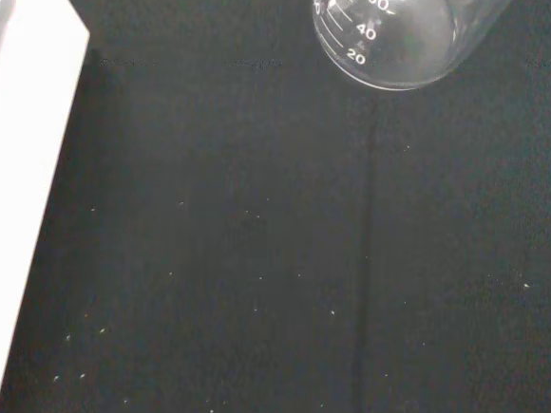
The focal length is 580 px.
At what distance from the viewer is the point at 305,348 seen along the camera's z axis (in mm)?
280

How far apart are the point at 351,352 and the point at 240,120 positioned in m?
0.139

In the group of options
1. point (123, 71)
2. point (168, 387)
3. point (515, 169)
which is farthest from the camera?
point (123, 71)

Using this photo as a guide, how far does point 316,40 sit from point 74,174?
0.157 m

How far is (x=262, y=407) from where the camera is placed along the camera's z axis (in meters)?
0.273

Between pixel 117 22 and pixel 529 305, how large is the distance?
278 mm

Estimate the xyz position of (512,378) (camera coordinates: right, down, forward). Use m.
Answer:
(0.110, 0.080, 0.270)

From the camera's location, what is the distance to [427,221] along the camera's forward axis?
0.298m

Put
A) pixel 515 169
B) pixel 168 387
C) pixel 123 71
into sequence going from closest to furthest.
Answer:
pixel 168 387, pixel 515 169, pixel 123 71

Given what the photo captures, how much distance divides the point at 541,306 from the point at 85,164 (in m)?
0.245

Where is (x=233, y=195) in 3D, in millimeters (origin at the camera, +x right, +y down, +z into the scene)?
(-23, -6, 309)

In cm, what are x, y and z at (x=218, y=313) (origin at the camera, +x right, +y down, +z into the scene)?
(-2.8, 5.3, 28.8)

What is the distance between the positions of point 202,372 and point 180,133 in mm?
130

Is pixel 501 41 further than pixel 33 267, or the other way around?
pixel 501 41

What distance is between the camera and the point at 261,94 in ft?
1.079

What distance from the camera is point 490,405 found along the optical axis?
26.7cm

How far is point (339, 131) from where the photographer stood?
1.044 feet

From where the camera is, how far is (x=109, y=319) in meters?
0.291

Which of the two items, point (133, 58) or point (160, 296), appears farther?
point (133, 58)

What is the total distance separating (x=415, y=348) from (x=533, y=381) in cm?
5.4

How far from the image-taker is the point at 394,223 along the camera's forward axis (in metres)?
0.298

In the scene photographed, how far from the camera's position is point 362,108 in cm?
32.2
